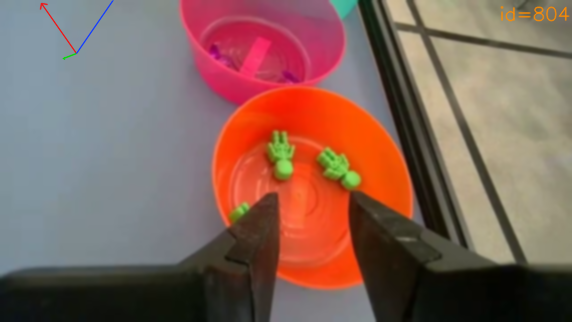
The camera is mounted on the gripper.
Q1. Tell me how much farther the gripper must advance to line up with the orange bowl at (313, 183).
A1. 9.0 centimeters

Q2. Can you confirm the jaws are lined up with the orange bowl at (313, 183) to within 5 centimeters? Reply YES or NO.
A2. YES

